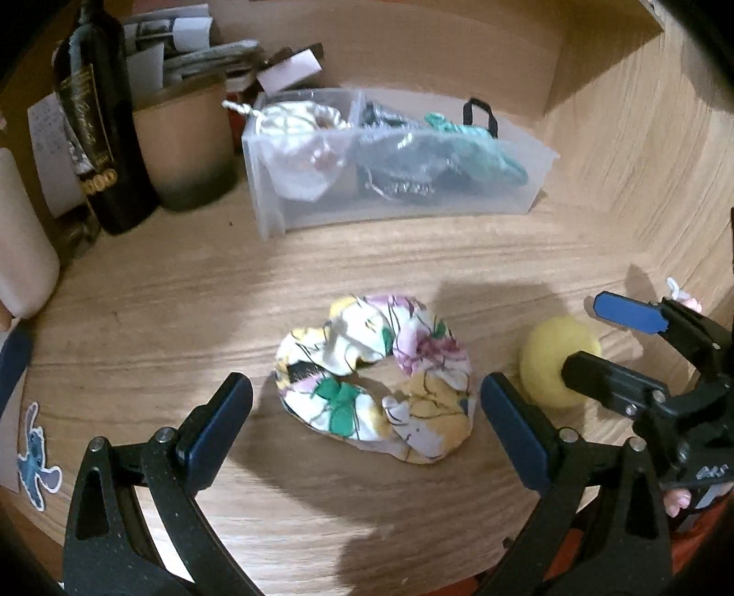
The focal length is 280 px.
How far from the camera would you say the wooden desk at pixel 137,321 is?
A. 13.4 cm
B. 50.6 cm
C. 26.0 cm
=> A
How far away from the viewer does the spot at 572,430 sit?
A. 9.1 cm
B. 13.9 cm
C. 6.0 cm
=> C
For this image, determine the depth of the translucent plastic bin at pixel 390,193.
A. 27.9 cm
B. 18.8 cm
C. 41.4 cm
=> B
